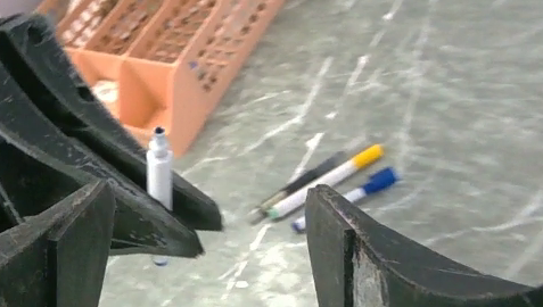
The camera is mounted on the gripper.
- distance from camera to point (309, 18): 638 mm
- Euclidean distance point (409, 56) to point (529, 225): 223 mm
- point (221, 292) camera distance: 450 mm
